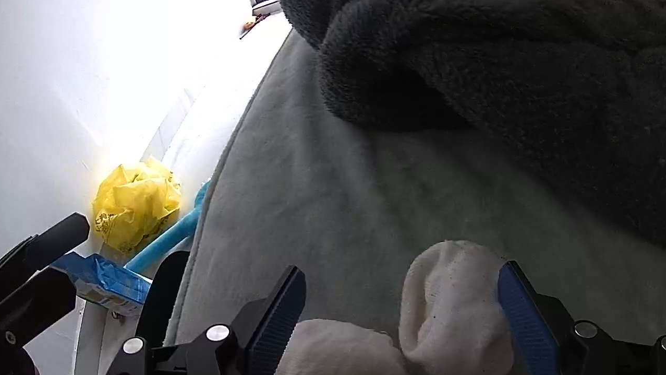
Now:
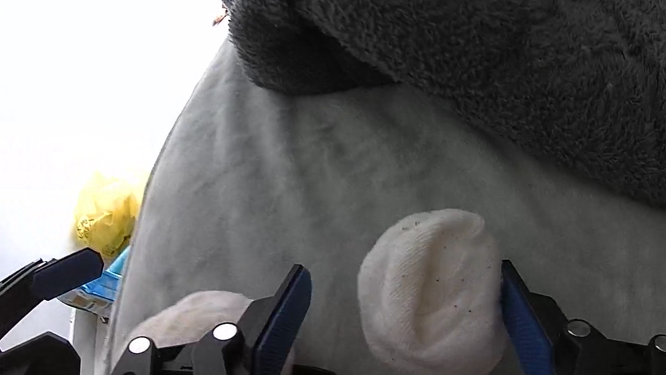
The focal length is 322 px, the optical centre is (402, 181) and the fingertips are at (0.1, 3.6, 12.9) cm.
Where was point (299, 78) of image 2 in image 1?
[381, 115]
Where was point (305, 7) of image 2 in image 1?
[414, 58]
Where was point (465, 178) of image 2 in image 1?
[536, 223]
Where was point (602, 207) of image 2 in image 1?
[642, 253]
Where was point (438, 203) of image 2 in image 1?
[514, 244]
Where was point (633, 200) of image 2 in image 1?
out of view
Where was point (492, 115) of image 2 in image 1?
[568, 176]
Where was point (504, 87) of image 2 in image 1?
[583, 155]
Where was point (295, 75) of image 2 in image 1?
[379, 113]
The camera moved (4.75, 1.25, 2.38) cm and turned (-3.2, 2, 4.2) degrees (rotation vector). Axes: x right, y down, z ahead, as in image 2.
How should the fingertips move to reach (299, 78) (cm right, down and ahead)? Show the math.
Match in image 1: (381, 115)
Lens distortion: too large to triangulate
Depth ~ 20.9 cm
Right of the camera ~ -7.2 cm
Down from the camera ~ -7.2 cm
Offset = (right, down, depth) - fingertips = (-7.2, -7.2, 20.9) - (0.1, 3.6, 12.9) = (-7.3, -10.8, 8.0) cm
Would closing now pinch that exact spot? no
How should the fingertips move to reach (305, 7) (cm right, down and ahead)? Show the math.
Match in image 1: (414, 58)
Lens distortion: too large to triangulate
Depth ~ 14.7 cm
Right of the camera ~ -5.1 cm
Down from the camera ~ -9.2 cm
Offset = (right, down, depth) - fingertips = (-5.1, -9.2, 14.7) - (0.1, 3.6, 12.9) = (-5.2, -12.8, 1.8) cm
Would closing now pinch that exact spot? no
